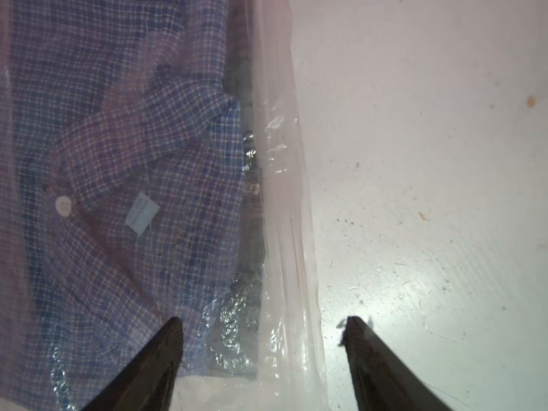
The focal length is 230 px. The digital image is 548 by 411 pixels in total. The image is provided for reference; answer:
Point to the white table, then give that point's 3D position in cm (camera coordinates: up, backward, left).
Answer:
(448, 161), at (3.2, -18.1, -13.2)

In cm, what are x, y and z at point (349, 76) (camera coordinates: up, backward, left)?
(9.4, -18.1, -5.8)

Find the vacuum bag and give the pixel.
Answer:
(283, 221)

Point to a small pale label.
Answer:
[142,216]

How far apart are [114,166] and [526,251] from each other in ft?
0.981

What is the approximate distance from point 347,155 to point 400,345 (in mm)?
145

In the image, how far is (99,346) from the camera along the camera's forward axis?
6.01 inches

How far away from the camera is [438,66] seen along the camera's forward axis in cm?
17.9

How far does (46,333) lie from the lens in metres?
0.155

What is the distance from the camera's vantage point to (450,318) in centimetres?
18.5

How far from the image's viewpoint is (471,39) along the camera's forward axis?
0.178 m

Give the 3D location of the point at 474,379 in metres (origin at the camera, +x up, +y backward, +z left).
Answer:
(-0.125, -0.186, -0.153)

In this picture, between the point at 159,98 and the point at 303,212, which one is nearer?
the point at 159,98

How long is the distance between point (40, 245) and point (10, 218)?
0.028 m

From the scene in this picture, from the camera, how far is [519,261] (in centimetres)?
18.2

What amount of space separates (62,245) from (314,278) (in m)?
0.182

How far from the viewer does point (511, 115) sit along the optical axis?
0.179 m

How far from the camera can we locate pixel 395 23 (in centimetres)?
17.9

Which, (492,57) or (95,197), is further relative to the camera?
(492,57)

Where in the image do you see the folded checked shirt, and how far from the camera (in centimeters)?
(129,141), 14.3 centimeters
